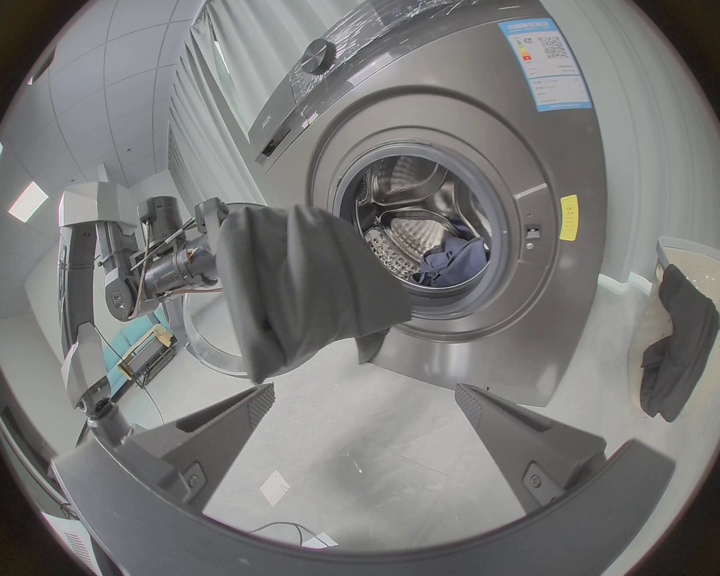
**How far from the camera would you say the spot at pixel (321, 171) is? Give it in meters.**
The camera is 0.334 m from the spot at pixel (321, 171).

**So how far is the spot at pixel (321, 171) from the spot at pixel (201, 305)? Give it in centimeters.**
I get 40.5 cm.

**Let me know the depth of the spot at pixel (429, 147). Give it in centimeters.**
About 20.7 cm.

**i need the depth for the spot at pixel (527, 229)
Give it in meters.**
The spot at pixel (527, 229) sits about 0.195 m away.

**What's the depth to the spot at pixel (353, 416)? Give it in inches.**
The depth is 21.6 in.

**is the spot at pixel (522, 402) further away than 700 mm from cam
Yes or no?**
No

